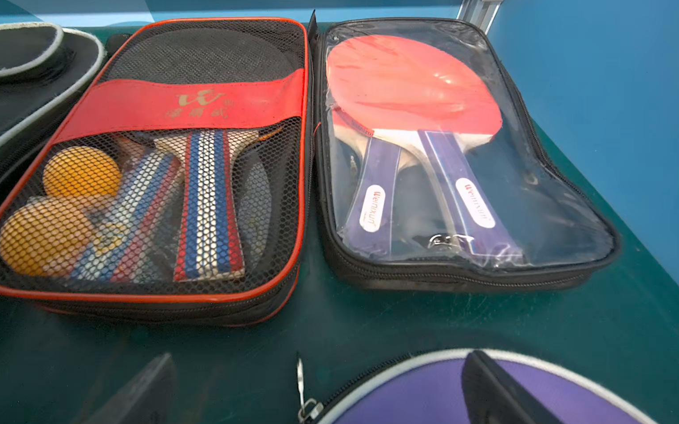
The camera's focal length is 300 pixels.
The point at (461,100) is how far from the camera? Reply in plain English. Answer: Approximately 263 mm.
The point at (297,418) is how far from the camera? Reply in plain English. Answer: Approximately 141 mm.
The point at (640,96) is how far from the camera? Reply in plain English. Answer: Approximately 260 mm.
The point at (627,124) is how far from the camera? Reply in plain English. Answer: Approximately 269 mm.
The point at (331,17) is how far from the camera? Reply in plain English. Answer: Approximately 353 mm.
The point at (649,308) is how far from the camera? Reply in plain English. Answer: Approximately 205 mm.
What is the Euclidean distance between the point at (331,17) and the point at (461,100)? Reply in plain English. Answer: I get 192 mm.
